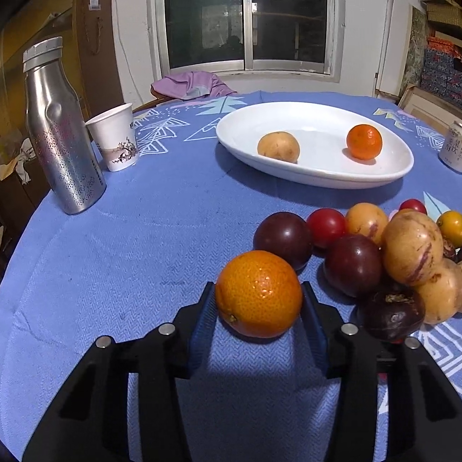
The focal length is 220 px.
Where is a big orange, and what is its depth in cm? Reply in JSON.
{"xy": [259, 293], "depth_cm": 9.6}
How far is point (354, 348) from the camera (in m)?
0.06
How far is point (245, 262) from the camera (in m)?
0.11
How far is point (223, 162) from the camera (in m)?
0.25
